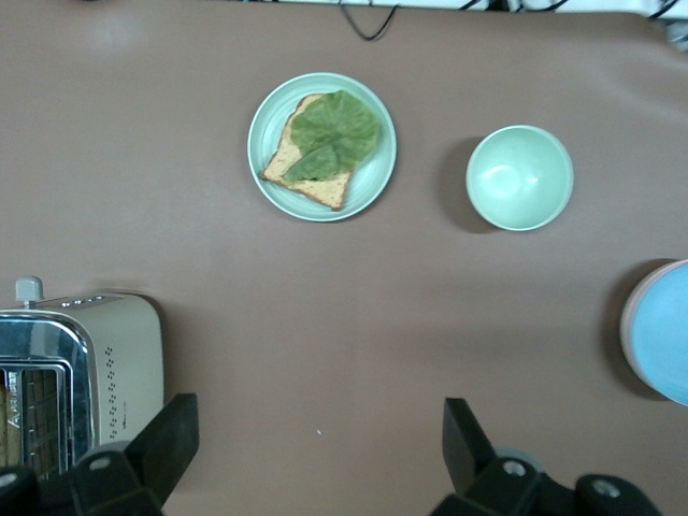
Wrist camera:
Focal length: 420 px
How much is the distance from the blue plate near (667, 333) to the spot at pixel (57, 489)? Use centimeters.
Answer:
70.8 centimeters
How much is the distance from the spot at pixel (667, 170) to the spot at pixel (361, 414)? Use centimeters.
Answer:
55.8 centimeters
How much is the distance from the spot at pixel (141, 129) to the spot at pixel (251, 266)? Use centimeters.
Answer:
24.7 centimeters
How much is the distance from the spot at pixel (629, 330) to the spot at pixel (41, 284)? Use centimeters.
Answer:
74.0 centimeters
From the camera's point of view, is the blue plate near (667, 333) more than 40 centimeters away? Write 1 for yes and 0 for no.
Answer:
1
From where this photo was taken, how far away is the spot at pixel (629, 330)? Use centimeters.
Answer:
56.6 centimeters
